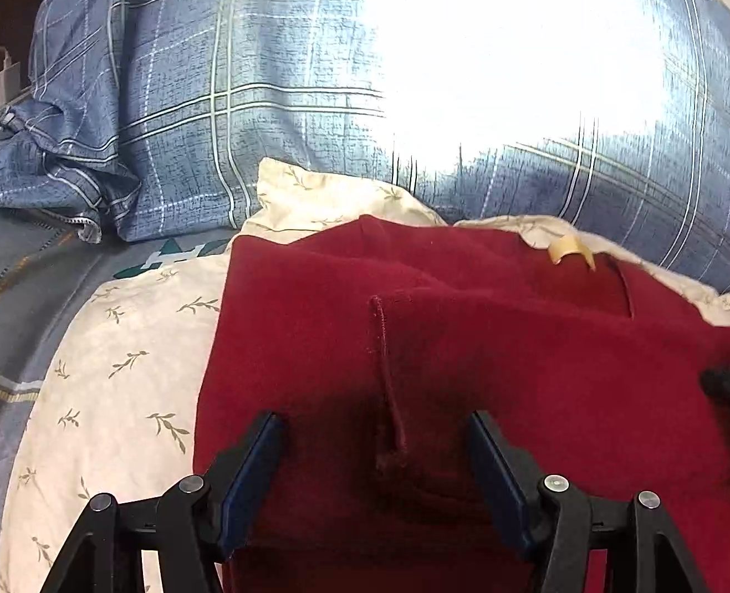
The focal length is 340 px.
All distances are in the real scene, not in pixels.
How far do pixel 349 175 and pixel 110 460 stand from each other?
0.254 metres

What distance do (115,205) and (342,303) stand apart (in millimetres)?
271

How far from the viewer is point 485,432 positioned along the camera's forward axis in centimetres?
9.5

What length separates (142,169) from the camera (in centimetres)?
25.8

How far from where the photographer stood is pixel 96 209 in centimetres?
23.4

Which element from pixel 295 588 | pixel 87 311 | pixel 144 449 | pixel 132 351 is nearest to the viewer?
pixel 295 588

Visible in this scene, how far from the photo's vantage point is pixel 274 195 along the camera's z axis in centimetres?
26.3

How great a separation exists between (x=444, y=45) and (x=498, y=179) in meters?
0.122

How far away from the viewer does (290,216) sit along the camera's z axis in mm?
265

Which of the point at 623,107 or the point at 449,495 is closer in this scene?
the point at 449,495

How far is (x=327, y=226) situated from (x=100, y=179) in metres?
0.224

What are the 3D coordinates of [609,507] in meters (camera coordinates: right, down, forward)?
(0.063, 0.053, 0.058)

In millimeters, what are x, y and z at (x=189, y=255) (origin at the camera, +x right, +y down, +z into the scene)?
(-147, -36, 260)

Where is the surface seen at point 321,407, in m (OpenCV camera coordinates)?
(-0.015, 0.039, 0.114)

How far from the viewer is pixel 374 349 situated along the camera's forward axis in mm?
126

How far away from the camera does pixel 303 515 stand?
0.092m

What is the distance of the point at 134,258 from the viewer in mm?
262

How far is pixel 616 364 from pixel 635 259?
181 mm

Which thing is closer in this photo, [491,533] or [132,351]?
[491,533]

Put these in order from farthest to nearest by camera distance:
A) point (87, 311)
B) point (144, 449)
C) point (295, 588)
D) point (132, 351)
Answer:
point (87, 311) → point (132, 351) → point (144, 449) → point (295, 588)

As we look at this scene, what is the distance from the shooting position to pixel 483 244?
0.704 feet

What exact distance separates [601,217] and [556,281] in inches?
5.26

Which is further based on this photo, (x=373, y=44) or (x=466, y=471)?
(x=373, y=44)
